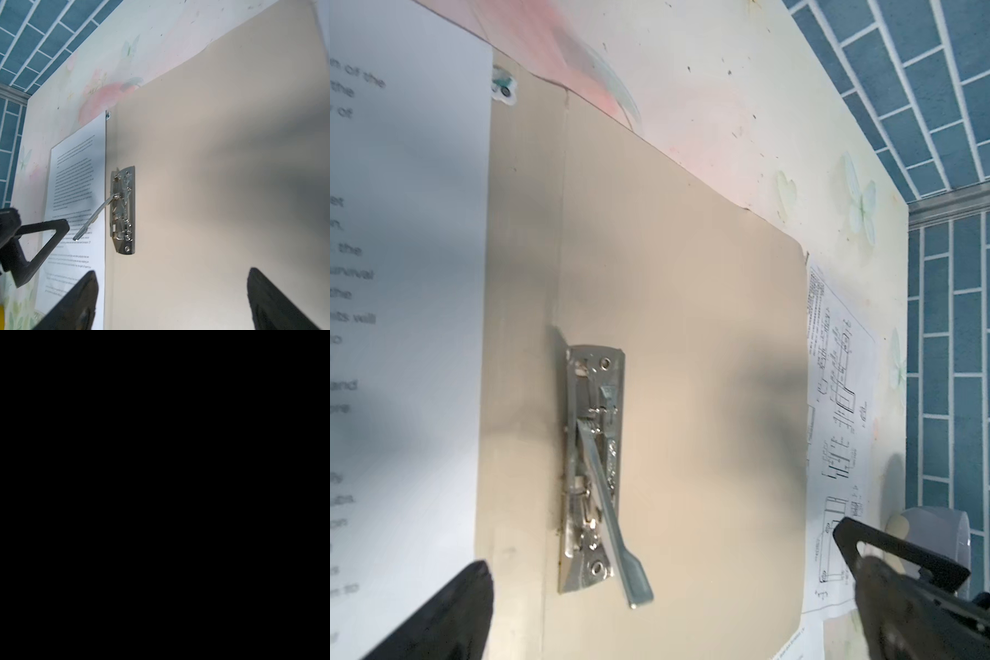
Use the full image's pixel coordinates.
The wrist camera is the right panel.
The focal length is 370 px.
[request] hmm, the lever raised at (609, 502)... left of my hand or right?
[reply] left
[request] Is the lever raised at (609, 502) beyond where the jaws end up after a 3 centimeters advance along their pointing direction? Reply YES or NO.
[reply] YES
